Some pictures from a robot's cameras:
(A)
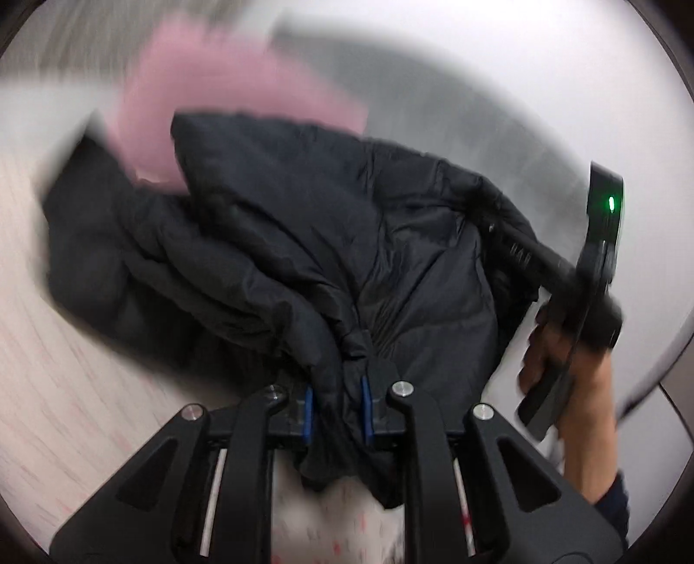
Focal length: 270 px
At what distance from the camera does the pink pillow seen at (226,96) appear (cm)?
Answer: I'd say 40.1 centimetres.
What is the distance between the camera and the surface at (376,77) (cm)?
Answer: About 80.0 centimetres.
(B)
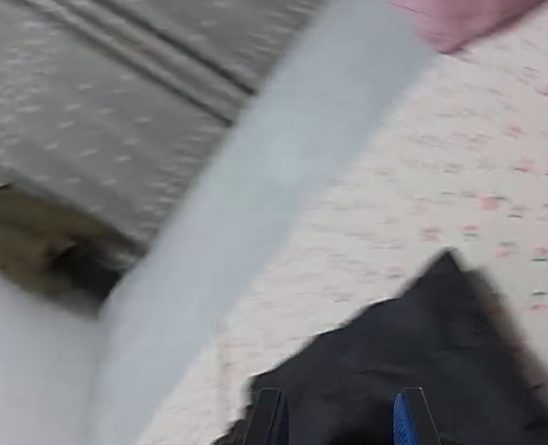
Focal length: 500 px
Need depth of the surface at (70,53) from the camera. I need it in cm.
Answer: Close to 221.4 centimetres.
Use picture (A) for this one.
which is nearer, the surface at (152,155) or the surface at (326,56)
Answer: Looks like the surface at (152,155).
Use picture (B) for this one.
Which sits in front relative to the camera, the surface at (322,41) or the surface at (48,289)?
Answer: It looks like the surface at (322,41) is nearer.
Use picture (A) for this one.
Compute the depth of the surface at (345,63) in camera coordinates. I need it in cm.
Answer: It's about 85.8 centimetres away.
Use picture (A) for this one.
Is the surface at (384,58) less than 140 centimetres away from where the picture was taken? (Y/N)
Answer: Y
